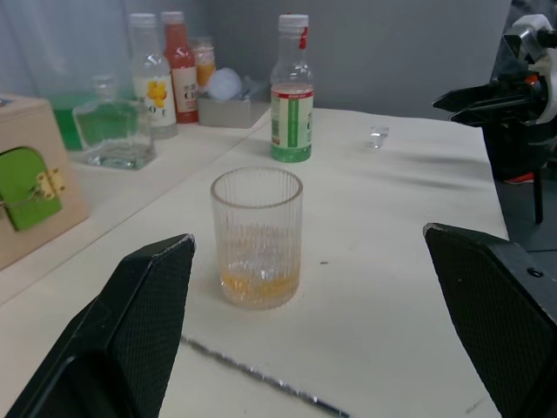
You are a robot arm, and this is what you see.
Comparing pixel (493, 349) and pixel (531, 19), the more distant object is pixel (531, 19).
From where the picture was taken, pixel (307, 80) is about 47.1 centimetres away.
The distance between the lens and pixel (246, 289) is 26.1 centimetres.
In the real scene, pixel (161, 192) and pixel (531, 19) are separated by 49.8 centimetres, point to point.
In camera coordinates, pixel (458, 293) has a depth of 8.4 centimetres.
